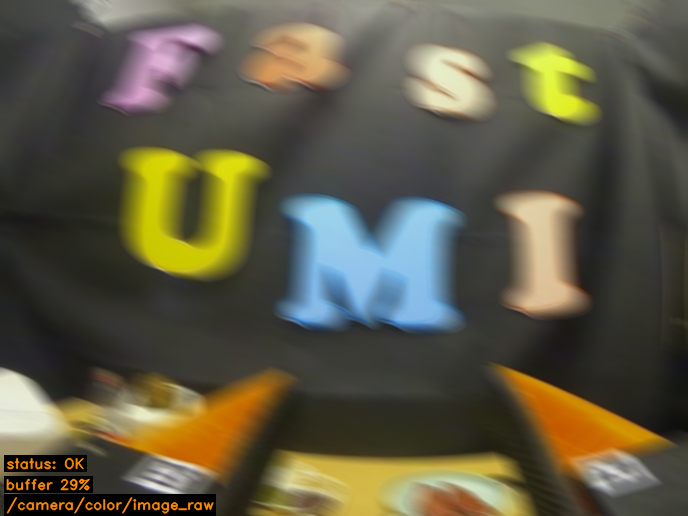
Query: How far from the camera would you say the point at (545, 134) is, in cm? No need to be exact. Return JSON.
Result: {"value_cm": 87}
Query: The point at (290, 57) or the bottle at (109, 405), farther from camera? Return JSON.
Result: {"value": "point at (290, 57)"}
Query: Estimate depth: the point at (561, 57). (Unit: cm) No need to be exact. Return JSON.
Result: {"value_cm": 90}
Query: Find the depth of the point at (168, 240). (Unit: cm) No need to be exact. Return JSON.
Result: {"value_cm": 87}
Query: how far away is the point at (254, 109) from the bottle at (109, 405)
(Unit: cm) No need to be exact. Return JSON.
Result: {"value_cm": 85}
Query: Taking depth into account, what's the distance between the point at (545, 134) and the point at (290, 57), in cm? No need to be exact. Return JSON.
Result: {"value_cm": 74}
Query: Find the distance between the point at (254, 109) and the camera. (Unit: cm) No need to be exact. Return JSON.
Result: {"value_cm": 92}
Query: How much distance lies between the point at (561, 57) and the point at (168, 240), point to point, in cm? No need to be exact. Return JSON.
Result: {"value_cm": 126}
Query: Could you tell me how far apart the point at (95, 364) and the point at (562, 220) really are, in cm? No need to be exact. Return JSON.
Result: {"value_cm": 125}
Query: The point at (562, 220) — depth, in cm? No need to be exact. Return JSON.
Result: {"value_cm": 83}
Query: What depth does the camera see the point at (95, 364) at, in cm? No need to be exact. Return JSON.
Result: {"value_cm": 83}
